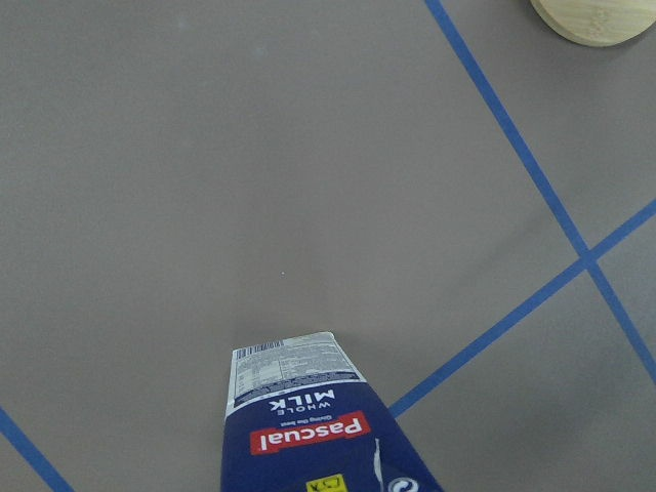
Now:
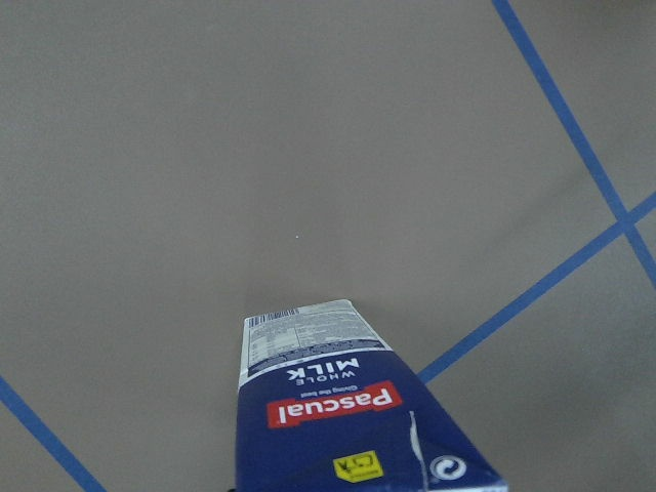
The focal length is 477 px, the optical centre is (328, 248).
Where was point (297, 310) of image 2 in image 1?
[282, 342]
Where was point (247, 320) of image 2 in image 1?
[235, 352]
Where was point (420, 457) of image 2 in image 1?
[380, 479]
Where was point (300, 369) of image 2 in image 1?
[282, 400]
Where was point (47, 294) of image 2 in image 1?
[46, 328]
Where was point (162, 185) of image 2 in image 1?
[157, 225]
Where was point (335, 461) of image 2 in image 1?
[308, 484]
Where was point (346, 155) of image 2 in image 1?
[329, 198]
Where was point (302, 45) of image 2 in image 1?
[289, 99]
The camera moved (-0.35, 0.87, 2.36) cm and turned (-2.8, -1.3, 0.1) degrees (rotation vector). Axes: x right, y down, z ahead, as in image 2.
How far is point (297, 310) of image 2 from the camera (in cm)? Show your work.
Same point in image 1: (282, 342)
Lens distortion: small
With the camera's turn undone = (282, 342) rotated by (2.8, 1.3, -0.1) degrees = (293, 318)
Disparity in y = 318 - 310 = 8 px, too small to triangulate
Estimated depth ~ 30.7 cm
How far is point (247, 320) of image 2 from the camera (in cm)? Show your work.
Same point in image 1: (235, 352)
Lens distortion: small
With the camera's turn undone = (235, 352) rotated by (2.8, 1.3, -0.1) degrees = (247, 328)
Disparity in y = 328 - 320 = 8 px, too small to triangulate
Estimated depth ~ 30.9 cm
